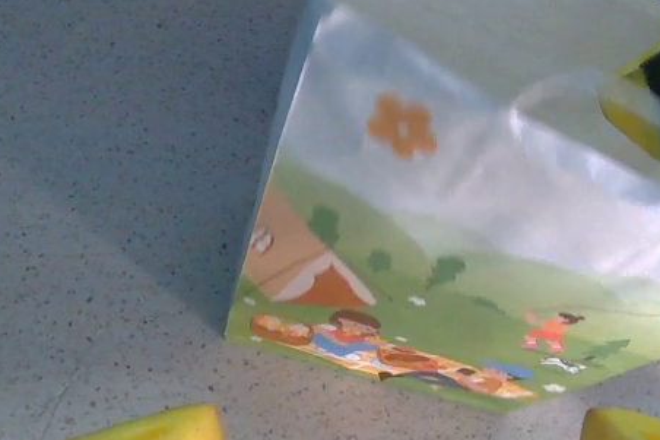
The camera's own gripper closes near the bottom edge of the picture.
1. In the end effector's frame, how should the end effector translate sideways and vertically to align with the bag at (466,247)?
right by 27 mm, down by 42 mm
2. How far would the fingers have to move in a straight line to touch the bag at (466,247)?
150 mm
